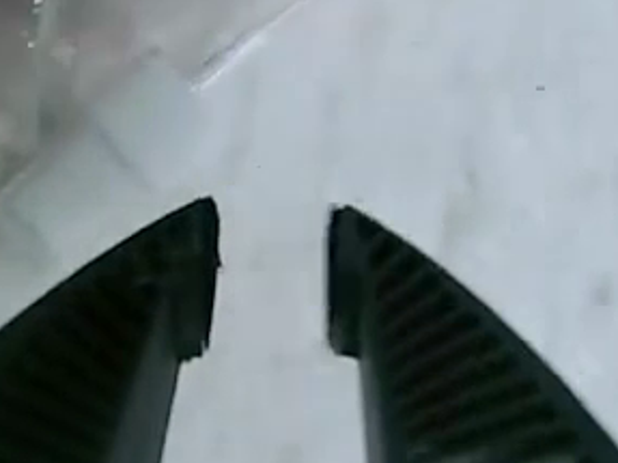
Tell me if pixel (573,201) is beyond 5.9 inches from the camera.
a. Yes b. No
a. Yes
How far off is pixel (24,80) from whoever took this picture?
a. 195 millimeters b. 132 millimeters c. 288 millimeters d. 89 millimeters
a. 195 millimeters
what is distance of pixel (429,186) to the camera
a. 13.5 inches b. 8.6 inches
b. 8.6 inches
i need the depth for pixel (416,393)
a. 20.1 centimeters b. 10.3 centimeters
b. 10.3 centimeters
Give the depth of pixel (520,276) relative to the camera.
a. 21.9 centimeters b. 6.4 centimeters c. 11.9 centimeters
a. 21.9 centimeters
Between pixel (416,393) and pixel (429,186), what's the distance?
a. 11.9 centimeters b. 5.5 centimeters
a. 11.9 centimeters
